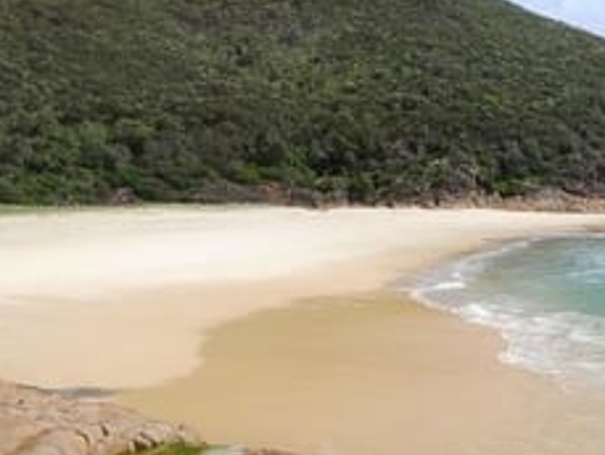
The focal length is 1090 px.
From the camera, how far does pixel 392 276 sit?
24.7m

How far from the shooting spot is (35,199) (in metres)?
39.7

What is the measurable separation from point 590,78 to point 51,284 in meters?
48.8

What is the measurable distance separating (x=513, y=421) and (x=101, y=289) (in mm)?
10986

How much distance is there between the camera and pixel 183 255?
2612cm

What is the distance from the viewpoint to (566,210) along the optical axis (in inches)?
2041

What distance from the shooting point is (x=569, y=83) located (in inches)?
2400

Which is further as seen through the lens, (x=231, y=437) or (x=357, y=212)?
(x=357, y=212)

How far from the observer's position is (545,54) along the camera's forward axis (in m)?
64.9

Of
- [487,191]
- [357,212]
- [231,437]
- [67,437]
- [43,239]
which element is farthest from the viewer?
[487,191]

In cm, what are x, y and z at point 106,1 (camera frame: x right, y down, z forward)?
(-940, -1127, 5622)

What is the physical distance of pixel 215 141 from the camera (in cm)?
4816

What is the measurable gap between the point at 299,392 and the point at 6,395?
3.27m

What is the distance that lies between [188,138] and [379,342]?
1329 inches

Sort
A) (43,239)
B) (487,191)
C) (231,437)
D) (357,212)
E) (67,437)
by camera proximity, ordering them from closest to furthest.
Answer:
(67,437), (231,437), (43,239), (357,212), (487,191)

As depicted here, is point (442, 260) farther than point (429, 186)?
No

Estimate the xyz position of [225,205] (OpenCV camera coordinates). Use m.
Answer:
(-2.81, -0.90, 43.79)

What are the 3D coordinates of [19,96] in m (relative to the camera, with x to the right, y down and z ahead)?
(-11.07, -5.31, 46.25)

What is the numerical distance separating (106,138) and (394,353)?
3357cm

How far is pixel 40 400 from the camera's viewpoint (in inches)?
360

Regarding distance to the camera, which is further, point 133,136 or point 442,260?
point 133,136

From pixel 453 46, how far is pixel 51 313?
157 feet

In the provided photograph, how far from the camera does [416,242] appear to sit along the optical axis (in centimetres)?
3380
